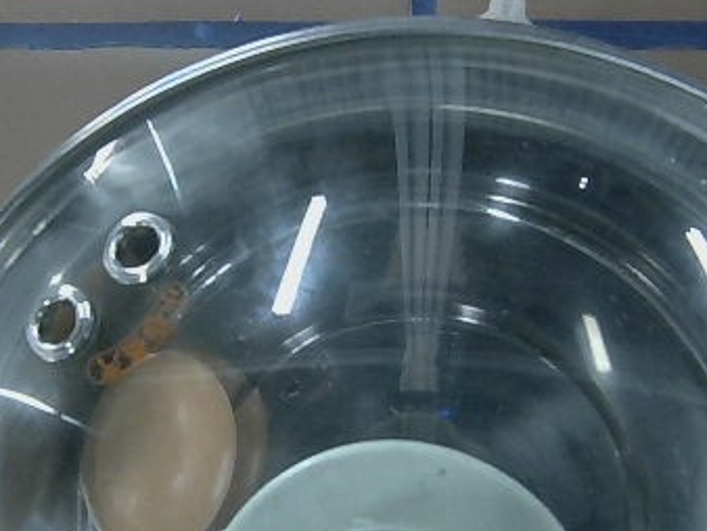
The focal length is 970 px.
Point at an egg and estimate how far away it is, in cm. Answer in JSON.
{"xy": [160, 452], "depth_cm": 26.5}
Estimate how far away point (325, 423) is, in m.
0.28
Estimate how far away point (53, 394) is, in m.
0.24
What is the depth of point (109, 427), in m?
0.26
